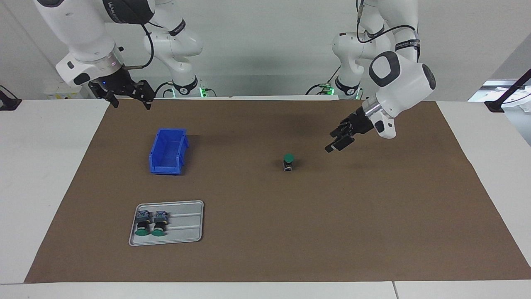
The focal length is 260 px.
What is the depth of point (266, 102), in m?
1.238
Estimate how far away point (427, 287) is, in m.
0.782
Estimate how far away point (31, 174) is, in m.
0.982
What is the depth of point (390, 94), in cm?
67.8
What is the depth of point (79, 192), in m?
0.944
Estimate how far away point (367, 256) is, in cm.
83.1
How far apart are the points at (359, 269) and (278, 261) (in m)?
0.255
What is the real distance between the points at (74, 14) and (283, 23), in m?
1.331
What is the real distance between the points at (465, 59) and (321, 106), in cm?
140.1
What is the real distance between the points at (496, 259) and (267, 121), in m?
0.955
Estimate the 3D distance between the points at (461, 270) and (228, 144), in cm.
92.1
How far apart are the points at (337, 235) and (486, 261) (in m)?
0.483
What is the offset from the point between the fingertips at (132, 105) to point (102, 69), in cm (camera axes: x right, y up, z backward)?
2.9, 4.6, 18.3
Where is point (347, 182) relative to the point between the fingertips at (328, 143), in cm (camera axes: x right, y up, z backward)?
10.2, -14.9, -12.6
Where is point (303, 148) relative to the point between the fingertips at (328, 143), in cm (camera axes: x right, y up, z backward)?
-5.5, -1.7, -21.9
